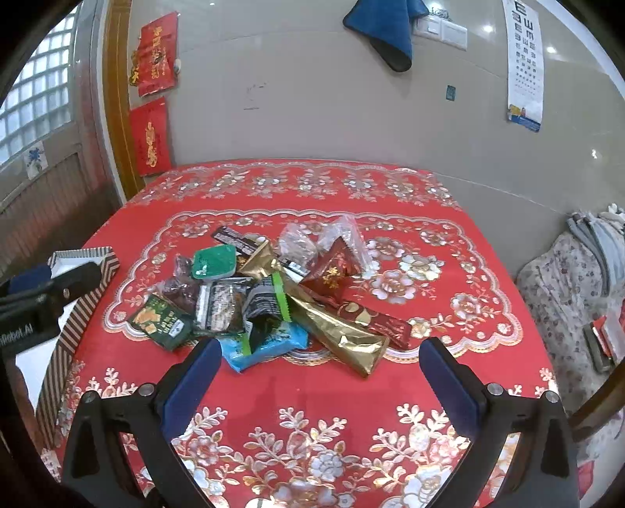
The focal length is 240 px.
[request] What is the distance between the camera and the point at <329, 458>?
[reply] The point at <329, 458> sits about 149 mm away.
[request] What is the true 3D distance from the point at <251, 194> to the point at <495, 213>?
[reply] approx 843 mm
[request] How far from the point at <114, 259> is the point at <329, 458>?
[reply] ~395 mm
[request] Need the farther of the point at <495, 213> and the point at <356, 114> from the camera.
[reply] Looks like the point at <495, 213>.
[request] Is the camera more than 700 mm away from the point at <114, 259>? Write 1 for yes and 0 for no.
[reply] 0
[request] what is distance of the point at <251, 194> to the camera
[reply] About 468 mm.
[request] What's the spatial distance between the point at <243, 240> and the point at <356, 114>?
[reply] They're about 518 mm apart.
